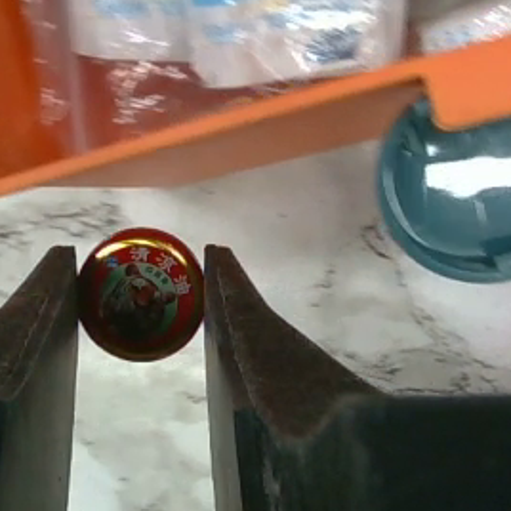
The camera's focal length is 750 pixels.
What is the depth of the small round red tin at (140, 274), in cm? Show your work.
Real span: about 2.6 cm
Edges: (140, 227), (140, 361)
Apparent span = 361 - 227 = 134 px
Distance from the camera = focal length * real span / apparent span = 750 * 2.6 / 134 = 14.6 cm
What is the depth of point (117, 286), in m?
0.145
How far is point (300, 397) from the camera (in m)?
0.076
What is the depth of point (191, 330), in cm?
14.5
